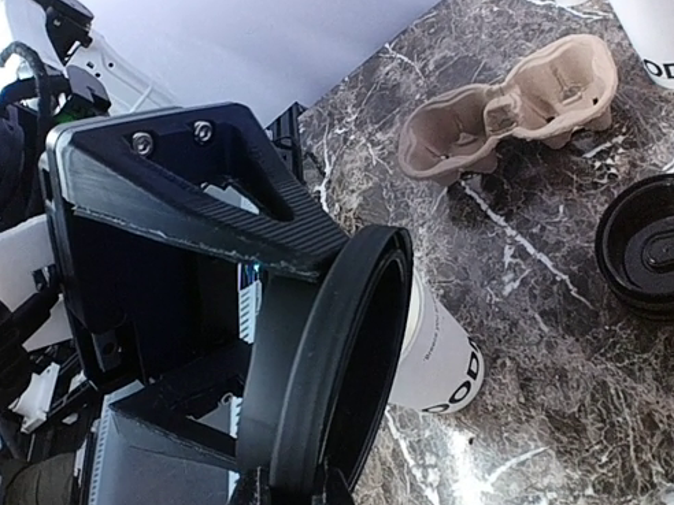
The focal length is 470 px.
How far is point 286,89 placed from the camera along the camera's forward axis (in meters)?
0.778

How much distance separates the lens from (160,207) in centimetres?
10.4

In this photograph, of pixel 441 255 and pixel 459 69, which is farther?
pixel 459 69

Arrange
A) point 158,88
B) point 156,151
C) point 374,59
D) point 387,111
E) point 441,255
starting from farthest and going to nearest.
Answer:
point 374,59
point 387,111
point 158,88
point 441,255
point 156,151

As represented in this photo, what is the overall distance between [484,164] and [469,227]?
0.190ft

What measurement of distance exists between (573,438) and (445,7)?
592mm

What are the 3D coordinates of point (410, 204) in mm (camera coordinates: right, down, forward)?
(74, -48, 465)

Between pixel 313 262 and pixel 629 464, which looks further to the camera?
pixel 629 464

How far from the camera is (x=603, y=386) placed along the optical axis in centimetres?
25.5

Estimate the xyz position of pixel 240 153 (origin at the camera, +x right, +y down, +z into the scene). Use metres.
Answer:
(-0.029, -0.030, 0.138)

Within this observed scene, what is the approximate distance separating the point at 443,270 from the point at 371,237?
0.302 metres

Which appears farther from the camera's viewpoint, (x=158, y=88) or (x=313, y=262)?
(x=158, y=88)

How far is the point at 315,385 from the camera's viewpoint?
0.265ft

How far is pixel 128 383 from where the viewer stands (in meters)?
0.169

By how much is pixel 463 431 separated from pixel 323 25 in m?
0.627

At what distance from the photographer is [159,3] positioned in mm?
633

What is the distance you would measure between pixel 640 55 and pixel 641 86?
33mm

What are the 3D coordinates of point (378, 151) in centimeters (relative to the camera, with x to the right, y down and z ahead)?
(5.0, -12.0, 54.8)

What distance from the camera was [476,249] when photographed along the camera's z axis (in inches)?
15.00

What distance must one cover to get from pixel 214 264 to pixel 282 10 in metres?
0.625

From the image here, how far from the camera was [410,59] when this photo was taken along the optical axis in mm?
605

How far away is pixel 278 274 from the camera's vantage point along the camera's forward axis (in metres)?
0.103

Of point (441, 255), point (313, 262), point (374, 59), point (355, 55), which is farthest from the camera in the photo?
point (355, 55)
